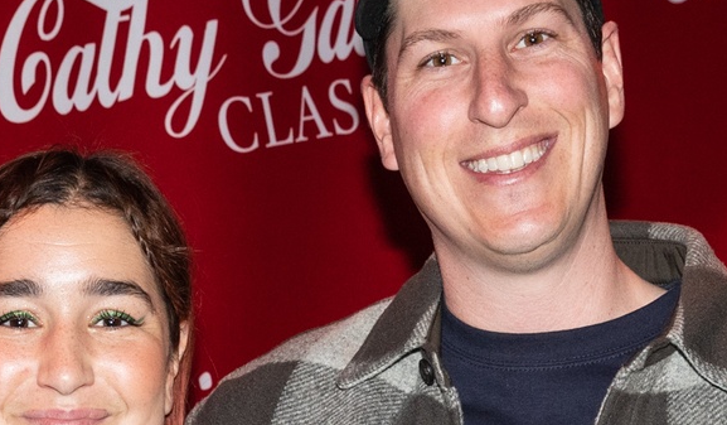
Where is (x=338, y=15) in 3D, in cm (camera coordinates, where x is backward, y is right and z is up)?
(-328, -5, 42)

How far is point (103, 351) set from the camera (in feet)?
6.56

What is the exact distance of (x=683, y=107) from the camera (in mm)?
3671

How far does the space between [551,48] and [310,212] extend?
1.05m

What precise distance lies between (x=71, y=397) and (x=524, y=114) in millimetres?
779

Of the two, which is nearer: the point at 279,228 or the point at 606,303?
the point at 606,303

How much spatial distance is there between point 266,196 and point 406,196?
0.35 metres

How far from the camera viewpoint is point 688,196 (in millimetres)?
3674

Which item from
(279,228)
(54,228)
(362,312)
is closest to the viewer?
(54,228)

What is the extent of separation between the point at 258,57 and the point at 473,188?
3.47 ft

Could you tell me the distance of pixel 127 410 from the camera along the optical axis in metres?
2.01

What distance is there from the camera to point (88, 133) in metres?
3.03

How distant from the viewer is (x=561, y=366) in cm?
225

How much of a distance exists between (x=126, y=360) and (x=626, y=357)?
739 mm

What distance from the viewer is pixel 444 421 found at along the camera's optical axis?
2.24m

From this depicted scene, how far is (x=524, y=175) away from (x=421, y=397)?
37 cm

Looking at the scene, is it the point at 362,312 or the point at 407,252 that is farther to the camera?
the point at 407,252

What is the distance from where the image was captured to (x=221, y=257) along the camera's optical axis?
314cm

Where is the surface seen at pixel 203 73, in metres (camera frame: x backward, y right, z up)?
(-3.13, -0.33, 0.29)

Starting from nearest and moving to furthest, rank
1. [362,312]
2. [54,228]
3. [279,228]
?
1. [54,228]
2. [362,312]
3. [279,228]

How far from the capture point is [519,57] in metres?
2.30

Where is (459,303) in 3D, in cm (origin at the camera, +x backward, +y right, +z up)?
(-238, 15, -14)

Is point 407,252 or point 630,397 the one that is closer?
point 630,397
